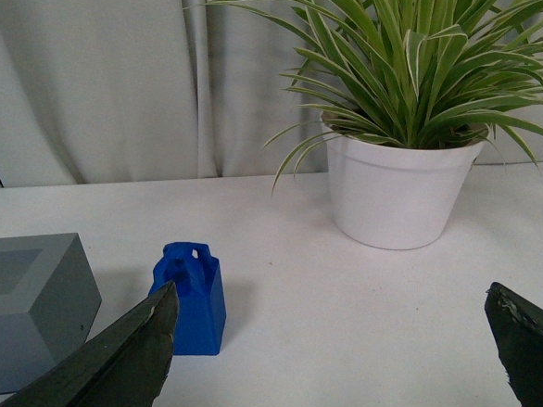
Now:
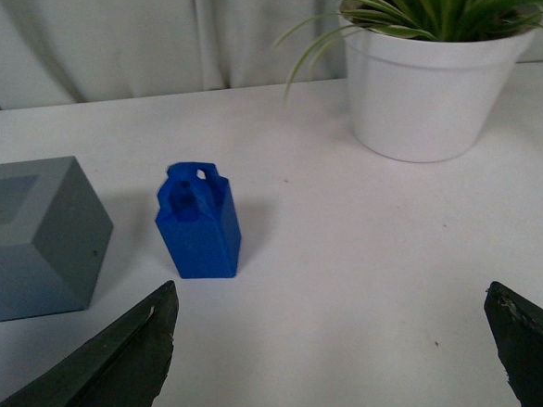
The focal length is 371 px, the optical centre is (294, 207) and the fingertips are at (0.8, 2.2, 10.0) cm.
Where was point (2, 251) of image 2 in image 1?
out of view
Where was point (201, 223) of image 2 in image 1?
[191, 299]
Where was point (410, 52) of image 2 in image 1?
[380, 155]
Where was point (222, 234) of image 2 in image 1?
[210, 310]
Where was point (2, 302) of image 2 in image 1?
out of view
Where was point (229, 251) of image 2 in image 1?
[214, 328]
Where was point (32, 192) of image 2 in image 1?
[34, 265]
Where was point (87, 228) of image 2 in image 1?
[78, 302]
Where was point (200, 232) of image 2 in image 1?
[189, 307]
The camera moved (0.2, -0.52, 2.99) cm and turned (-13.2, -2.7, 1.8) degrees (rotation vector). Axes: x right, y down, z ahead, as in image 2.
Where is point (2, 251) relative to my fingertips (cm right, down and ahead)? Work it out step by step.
In image 1: out of view, so can't triangulate
Estimated depth ≈ 22.1 cm
Right of the camera ≈ -17.7 cm
Down from the camera ≈ 2.7 cm
Offset = (right, down, depth) − fingertips = (-17.7, 2.7, 22.1) − (0.8, 2.2, 10.0) = (-18.5, 0.5, 12.1) cm
Is that point where the fingertips would close? no
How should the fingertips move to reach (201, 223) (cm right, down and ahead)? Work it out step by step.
In image 1: (191, 299)
Lens distortion: small
Without the rotation = (191, 299) rotated by (13.2, 2.7, -1.8) degrees = (214, 214)
Parallax in x = 214 − 201 = 13 px
Pixels from centre = 214 − 294 = -80 px
Depth = (focal length × move right − pixels from centre × move ahead) / parallax = (371 × 0.2 − (-80) × 2.99) / 13 = (74.2 − (-239.2)) / 13 = 313.4 / 13 = 24.1 cm
Right of the camera = (x − centre x) × depth / focal length = (201 − 294) × 24.1 / 371 = -6.0 cm
Down from the camera = (y − centre y) × depth / focal length = (223 − 207) × 24.1 / 371 = 1.0 cm
Offset = (right, down, depth) − fingertips = (-6.0, 1.0, 24.1) − (0.8, 2.2, 10.0) = (-6.8, -1.2, 14.1) cm
Is that point where the fingertips would close? no
